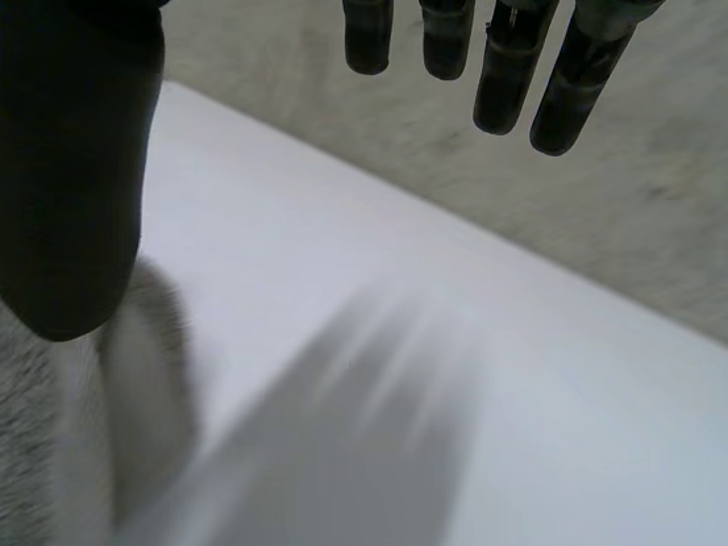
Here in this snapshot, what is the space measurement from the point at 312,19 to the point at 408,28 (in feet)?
0.363

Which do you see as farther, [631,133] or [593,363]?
[631,133]

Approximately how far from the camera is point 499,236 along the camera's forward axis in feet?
1.849

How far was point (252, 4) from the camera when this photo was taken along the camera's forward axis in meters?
0.578

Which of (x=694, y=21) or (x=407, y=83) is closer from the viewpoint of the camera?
(x=694, y=21)

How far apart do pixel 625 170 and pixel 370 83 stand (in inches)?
10.76

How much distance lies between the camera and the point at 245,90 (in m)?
0.617

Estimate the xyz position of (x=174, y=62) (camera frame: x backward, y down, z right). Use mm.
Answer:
(-640, -267, -241)

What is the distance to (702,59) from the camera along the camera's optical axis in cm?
45.1

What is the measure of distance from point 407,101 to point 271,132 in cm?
15.7

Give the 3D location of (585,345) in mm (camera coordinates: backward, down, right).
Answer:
(-421, 58, 176)

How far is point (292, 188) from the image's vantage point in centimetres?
48.1

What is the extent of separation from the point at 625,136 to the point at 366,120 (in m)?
0.262

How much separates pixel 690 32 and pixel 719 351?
29.3 centimetres

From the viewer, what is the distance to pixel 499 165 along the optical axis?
542 millimetres

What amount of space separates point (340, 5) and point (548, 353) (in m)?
0.410

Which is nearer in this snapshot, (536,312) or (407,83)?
(536,312)

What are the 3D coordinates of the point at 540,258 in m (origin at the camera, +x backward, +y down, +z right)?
(-0.548, -0.015, 0.184)

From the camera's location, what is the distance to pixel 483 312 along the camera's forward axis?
16.24 inches

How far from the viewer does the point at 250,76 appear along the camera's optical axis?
0.609 meters

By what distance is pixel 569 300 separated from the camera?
484mm
